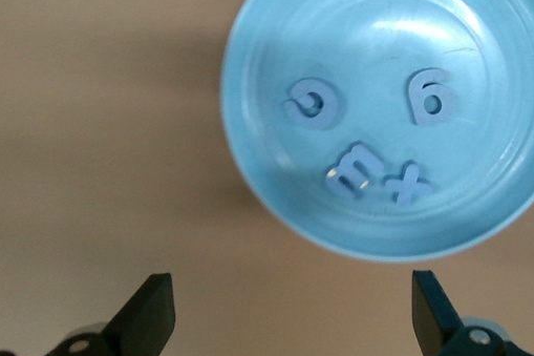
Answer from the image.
For alignment with the blue plate at (402, 82), what lateral step should the arm take? Answer in millimeters. Count right as positive. 61
Forward gap along the gripper's axis between gripper tips and the blue plate at (402, 82)? Answer in millimeters. 87
